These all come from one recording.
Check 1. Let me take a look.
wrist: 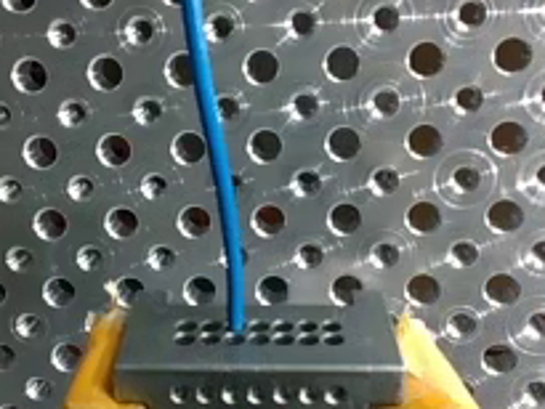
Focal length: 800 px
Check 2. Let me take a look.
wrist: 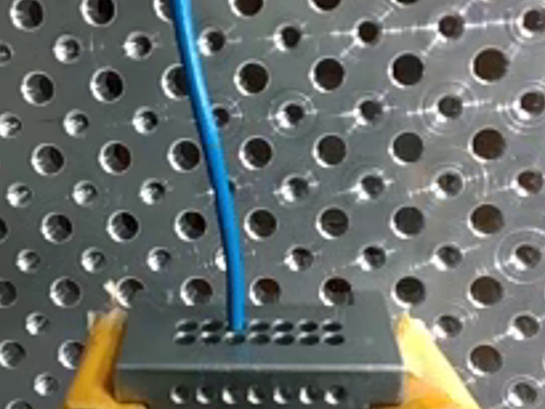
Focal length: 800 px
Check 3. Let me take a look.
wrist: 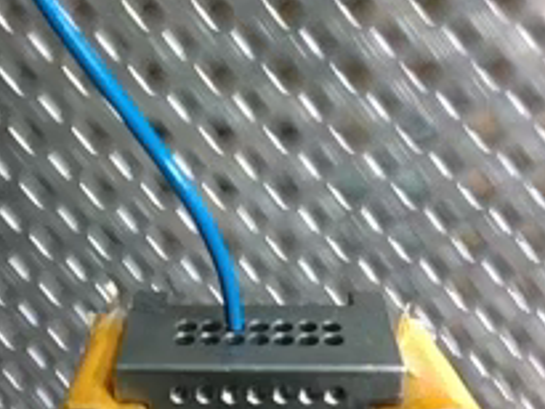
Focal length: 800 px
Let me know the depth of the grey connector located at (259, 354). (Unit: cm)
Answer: 11.6 cm
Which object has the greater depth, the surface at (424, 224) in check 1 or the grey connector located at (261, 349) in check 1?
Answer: the surface at (424, 224) in check 1
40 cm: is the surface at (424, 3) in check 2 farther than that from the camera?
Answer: no
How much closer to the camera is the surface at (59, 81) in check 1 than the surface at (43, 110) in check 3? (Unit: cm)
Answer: 4.1 cm
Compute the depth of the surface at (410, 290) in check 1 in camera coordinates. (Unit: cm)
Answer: 21.7 cm
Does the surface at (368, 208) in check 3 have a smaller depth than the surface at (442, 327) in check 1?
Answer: no
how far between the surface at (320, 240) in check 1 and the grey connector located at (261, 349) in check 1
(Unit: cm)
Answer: 9.6 cm
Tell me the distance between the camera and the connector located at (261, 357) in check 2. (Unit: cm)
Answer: 11.6 cm
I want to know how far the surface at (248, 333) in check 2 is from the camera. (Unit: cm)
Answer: 12.2 cm
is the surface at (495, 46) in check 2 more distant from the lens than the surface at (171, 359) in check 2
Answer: yes
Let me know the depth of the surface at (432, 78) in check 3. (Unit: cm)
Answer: 23.6 cm
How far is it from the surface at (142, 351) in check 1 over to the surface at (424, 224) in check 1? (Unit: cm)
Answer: 11.2 cm
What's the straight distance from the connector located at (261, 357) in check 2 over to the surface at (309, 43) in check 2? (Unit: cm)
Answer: 11.3 cm
